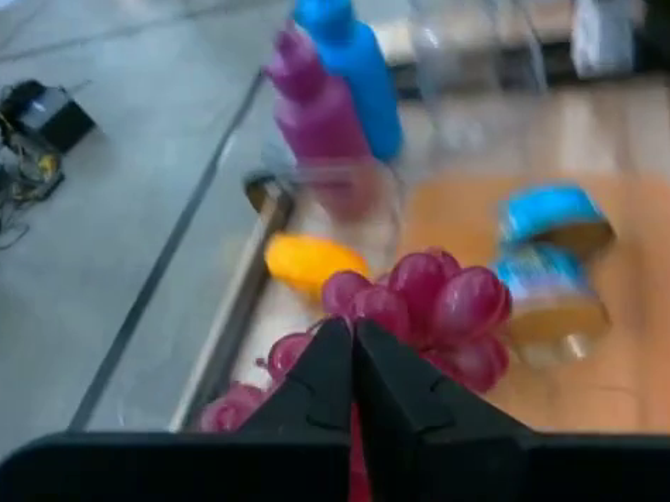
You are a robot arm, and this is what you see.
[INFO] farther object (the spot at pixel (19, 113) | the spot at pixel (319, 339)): The spot at pixel (19, 113)
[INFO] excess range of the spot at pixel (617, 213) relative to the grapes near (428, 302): 27 centimeters
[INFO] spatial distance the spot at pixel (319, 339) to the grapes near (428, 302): 5 centimeters
